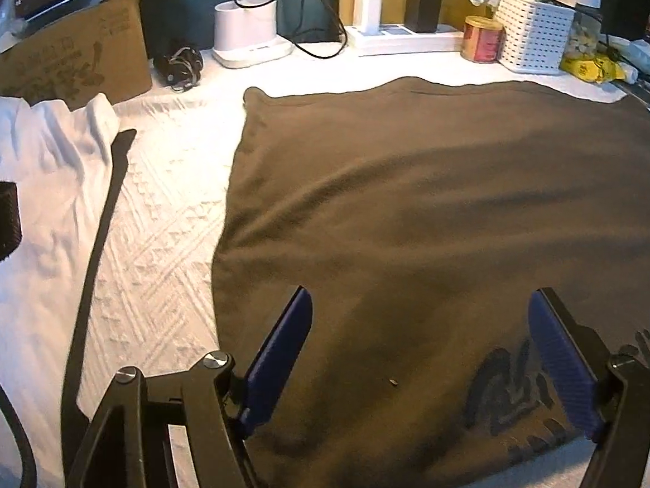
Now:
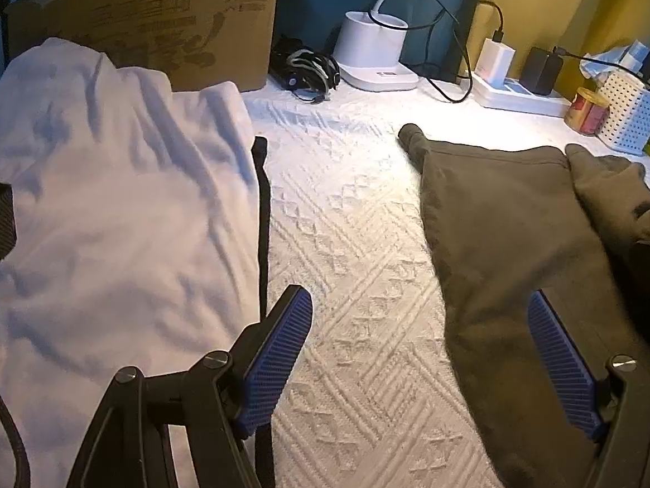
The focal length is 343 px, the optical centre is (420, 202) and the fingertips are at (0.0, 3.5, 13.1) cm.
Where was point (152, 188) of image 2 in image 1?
[51, 182]
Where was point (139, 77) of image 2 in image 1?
[44, 108]
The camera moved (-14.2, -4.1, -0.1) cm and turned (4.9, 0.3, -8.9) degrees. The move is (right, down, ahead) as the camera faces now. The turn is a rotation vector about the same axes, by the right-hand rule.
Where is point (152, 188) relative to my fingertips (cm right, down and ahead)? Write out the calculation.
Match in image 1: (51, 182)
Lens distortion: too large to triangulate
Depth by eye ≈ 15.3 cm
Right of the camera ≈ -15.5 cm
Down from the camera ≈ -0.8 cm
From the fingertips = (right, down, depth) − fingertips = (-15.5, -0.8, 15.3) − (0.0, 3.5, 13.1) = (-15.5, -4.3, 2.2) cm
Would the fingertips close on that exact spot? no
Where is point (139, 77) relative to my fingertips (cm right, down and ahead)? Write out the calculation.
Match in image 1: (44, 108)
Lens distortion: too large to triangulate
Depth by eye ≈ 16.7 cm
Right of the camera ≈ -19.7 cm
Down from the camera ≈ -8.7 cm
From the fingertips = (right, down, depth) − fingertips = (-19.7, -8.7, 16.7) − (0.0, 3.5, 13.1) = (-19.7, -12.2, 3.6) cm
Would the fingertips close on that exact spot? no
